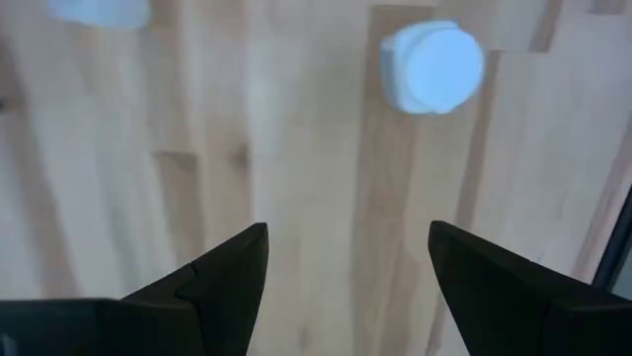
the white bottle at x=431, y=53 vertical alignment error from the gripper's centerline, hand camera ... 61 mm up
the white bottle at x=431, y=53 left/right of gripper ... right
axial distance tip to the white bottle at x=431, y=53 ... 75 mm
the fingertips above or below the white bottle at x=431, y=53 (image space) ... below
